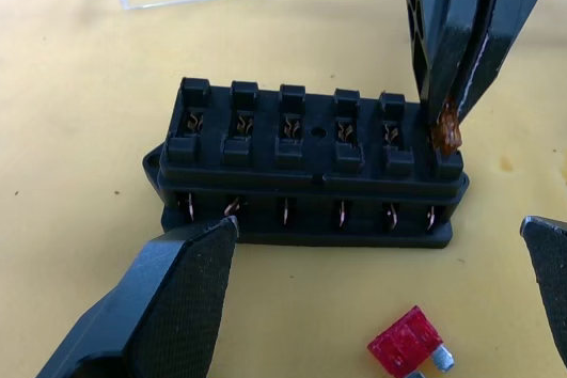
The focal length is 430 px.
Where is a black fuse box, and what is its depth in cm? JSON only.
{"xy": [312, 170], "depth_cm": 13.2}
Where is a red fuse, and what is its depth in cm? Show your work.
Location: (409, 341)
Endpoints: (390, 373), (437, 333)
Size in pixels = sqrt((437 - 390)^2 + (373 - 333)^2) = 62 px
Real size ≈ 1.8 cm
Depth = focal length * real size / size in pixels = 430 * 1.8 / 62 = 12.5 cm
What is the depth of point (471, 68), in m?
0.124
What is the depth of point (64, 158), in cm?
16.6
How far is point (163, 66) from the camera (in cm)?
19.9
